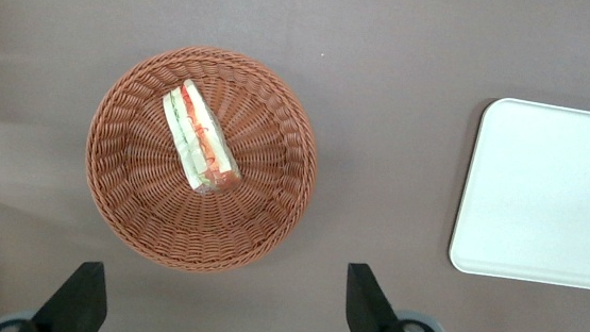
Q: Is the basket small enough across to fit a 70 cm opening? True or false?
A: true
